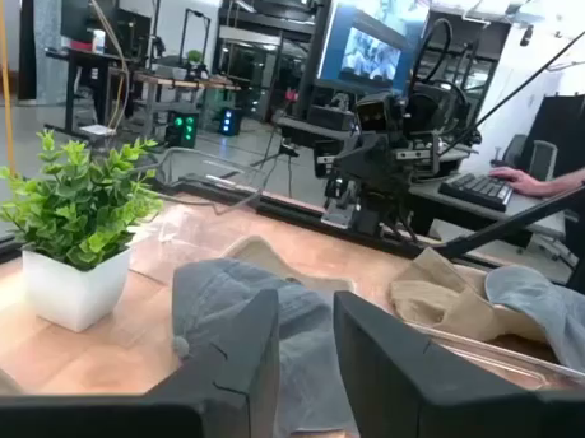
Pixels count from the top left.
**What forward advance puts the fingertips level with the cloth at pixel (216, 285)?
(1) 20.8 centimetres
(2) 31.2 centimetres**
1

**Does the small plant at pixel (74, 209) sit on the left-hand side of the gripper in this picture?
(1) Yes
(2) No**
1

**Where does the cloth at pixel (216, 285) sit laterally compared with the fingertips?
(1) right: 5.0 centimetres
(2) left: 5.0 centimetres**
2

**What forward advance puts the fingertips level with the small plant at pixel (74, 209)?
(1) 11.8 centimetres
(2) 21.3 centimetres**
2

